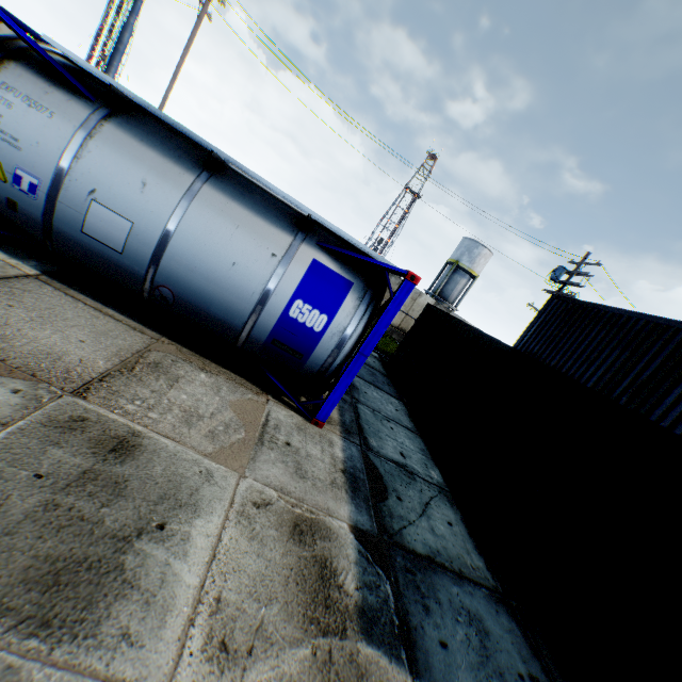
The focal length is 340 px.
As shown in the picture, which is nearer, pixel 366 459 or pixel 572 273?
pixel 366 459

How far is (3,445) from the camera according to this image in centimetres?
268

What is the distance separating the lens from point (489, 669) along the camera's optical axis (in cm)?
341

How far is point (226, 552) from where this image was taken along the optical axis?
2.94m

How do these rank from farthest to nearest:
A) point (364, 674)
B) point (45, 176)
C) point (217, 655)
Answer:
point (45, 176), point (364, 674), point (217, 655)

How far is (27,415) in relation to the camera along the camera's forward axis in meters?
3.03

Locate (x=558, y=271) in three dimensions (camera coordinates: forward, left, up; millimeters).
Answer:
(18484, -11813, 3784)

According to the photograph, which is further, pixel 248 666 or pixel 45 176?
pixel 45 176

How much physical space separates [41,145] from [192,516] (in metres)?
5.18

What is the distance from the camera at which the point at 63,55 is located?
16.8 ft

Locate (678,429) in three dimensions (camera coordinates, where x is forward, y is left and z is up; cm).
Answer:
(788, -779, -206)

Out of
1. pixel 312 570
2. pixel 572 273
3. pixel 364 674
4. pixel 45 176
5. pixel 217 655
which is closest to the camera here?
pixel 217 655

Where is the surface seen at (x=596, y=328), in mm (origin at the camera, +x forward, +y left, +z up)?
(11297, -8455, 406)

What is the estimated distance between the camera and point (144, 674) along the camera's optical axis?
200cm

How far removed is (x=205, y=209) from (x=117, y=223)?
4.04ft

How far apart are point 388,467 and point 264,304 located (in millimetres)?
3544

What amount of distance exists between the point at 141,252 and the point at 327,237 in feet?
9.24

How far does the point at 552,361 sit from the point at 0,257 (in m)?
14.6

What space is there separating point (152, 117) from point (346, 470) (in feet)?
20.1

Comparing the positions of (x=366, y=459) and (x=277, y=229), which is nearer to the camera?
(x=277, y=229)

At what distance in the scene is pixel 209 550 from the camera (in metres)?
2.87

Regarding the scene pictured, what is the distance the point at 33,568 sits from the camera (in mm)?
2133

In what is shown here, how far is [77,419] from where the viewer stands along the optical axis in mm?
3281
